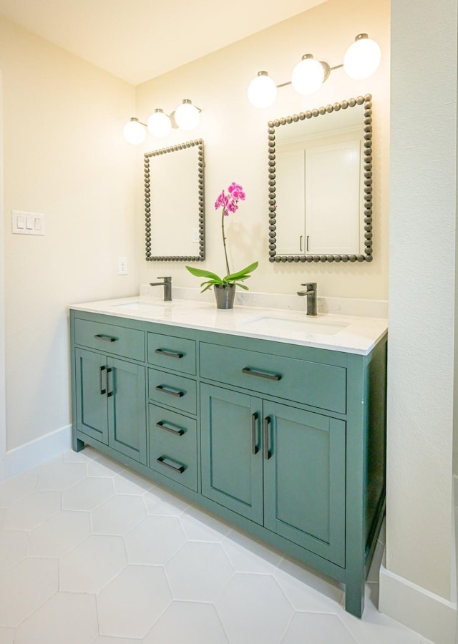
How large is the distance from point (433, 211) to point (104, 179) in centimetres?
200

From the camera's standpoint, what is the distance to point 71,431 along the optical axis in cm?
230

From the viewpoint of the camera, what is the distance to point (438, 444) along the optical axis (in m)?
1.10

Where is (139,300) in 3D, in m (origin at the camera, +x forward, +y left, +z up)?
(2.49, 0.58, 0.14)

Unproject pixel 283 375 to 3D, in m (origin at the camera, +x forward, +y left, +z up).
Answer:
(1.33, -0.19, -0.19)

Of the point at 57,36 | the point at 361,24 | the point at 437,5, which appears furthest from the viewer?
the point at 57,36

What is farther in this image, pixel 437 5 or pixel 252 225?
pixel 252 225

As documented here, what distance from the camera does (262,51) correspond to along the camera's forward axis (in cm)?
195

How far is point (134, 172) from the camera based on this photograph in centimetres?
259

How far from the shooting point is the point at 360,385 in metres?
1.16

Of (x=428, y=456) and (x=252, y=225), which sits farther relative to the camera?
(x=252, y=225)

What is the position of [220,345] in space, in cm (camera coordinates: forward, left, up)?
(150, 3, -9)

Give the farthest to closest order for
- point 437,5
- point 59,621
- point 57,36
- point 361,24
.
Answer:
point 57,36 > point 361,24 > point 59,621 > point 437,5

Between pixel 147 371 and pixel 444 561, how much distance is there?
4.31ft

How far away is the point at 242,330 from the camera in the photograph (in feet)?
4.75

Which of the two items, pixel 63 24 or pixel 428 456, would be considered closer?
pixel 428 456

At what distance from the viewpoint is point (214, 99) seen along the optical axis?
84.9 inches

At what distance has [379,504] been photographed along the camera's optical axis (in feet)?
4.91

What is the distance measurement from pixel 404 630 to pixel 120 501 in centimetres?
122

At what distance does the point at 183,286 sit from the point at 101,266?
0.55 metres

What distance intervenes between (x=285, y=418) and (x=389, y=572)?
1.88 feet

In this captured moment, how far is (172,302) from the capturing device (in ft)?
7.84

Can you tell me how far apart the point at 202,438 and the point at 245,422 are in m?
0.25
